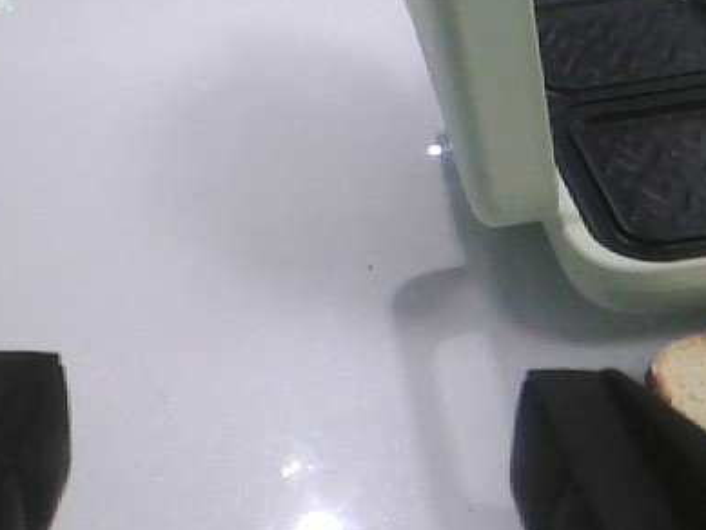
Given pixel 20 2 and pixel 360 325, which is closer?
pixel 360 325

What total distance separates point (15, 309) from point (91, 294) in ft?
0.137

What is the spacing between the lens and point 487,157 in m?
0.327

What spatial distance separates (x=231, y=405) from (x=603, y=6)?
0.324 m

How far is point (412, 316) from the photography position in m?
0.445

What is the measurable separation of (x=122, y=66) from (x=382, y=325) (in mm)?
344

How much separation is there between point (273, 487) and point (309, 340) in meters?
0.082

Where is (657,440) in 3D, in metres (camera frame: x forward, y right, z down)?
(0.094, 0.031, 0.018)

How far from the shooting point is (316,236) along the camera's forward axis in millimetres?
497

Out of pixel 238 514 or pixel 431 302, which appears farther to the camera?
pixel 431 302

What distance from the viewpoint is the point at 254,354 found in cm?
43.6

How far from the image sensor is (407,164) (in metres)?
0.536

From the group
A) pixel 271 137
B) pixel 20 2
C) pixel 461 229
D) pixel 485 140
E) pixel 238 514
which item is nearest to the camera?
pixel 485 140

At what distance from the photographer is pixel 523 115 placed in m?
0.314

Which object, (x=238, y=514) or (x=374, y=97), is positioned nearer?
(x=238, y=514)

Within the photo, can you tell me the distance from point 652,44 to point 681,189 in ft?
0.404

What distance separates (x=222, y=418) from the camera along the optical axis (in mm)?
410

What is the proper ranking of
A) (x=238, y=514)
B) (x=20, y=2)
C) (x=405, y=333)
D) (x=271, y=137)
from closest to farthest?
(x=238, y=514) → (x=405, y=333) → (x=271, y=137) → (x=20, y=2)

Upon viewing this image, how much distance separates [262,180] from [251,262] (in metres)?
0.074

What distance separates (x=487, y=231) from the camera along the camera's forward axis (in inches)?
19.04

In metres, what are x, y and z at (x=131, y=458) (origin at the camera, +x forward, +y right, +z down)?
(0.398, -0.099, 0.086)

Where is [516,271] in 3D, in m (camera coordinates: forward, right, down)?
(0.460, 0.083, 0.003)

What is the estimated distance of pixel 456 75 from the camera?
30.6 cm
